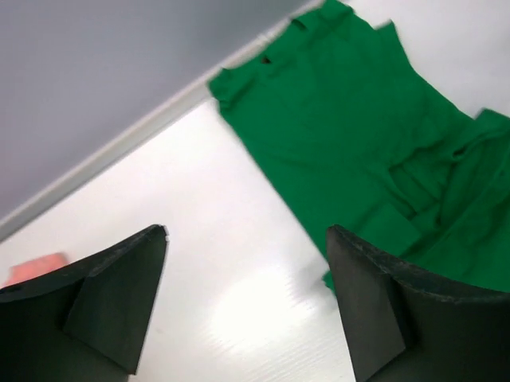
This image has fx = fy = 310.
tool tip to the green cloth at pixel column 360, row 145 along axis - 18.7cm.
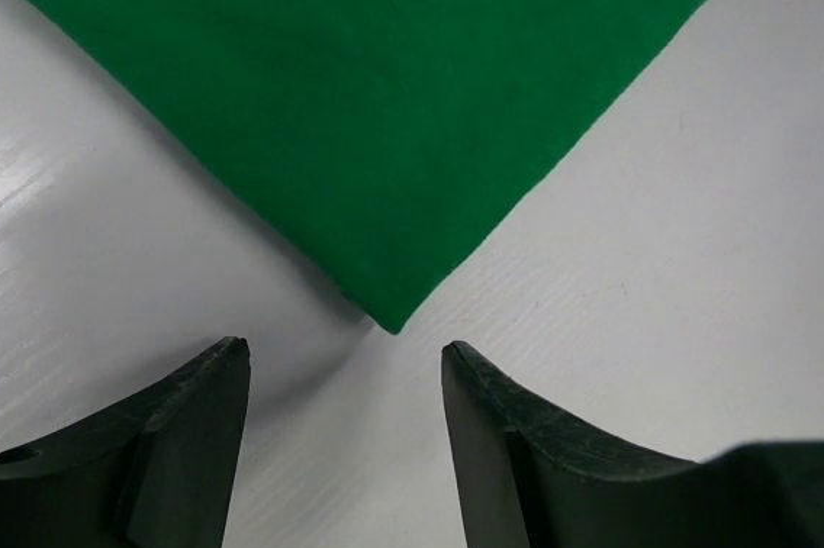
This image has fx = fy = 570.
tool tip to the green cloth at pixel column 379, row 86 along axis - 4.8cm.
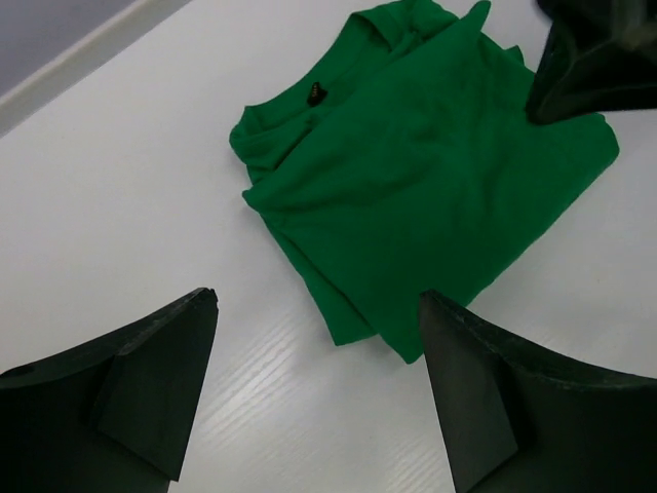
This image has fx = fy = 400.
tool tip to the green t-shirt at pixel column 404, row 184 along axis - 14.7cm.
